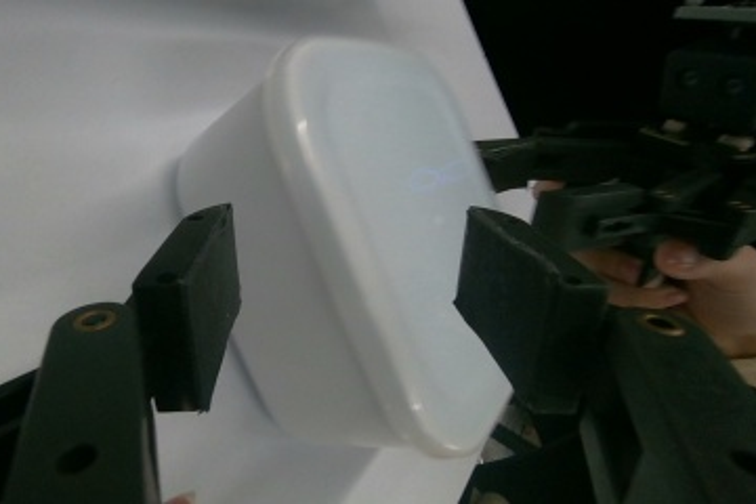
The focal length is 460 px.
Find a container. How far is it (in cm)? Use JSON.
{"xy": [358, 240], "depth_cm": 11.3}
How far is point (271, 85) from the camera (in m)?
0.11
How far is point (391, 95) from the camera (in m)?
0.15
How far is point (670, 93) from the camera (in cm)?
22.4
